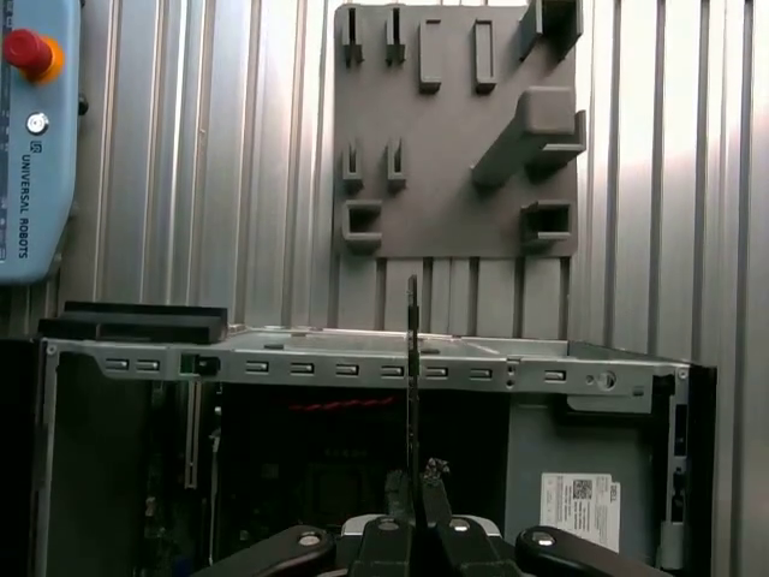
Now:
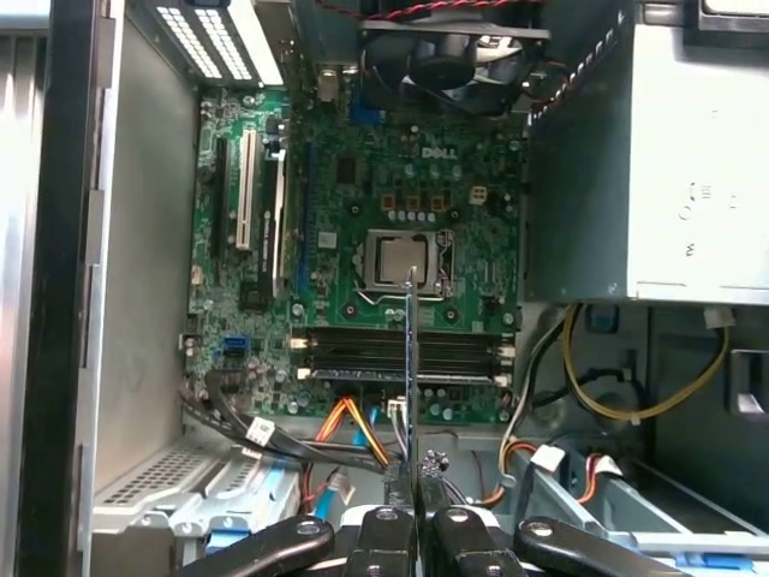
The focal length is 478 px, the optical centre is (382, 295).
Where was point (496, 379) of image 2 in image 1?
out of view
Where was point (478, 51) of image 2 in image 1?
hidden
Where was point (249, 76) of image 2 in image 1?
hidden
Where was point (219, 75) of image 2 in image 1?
hidden
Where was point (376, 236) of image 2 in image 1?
[313, 470]
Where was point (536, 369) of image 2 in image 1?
out of view
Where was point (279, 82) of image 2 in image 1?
hidden
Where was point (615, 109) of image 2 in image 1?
[498, 461]
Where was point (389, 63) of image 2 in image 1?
hidden
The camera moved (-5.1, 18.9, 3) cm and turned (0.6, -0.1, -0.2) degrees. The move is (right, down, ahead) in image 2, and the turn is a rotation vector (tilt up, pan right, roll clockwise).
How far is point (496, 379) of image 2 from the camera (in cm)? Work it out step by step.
Match in image 1: out of view, so can't triangulate
Depth ≈ 33.6 cm
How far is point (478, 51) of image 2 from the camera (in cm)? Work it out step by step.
Match in image 1: hidden, so can't triangulate
Depth ≈ 25.6 cm
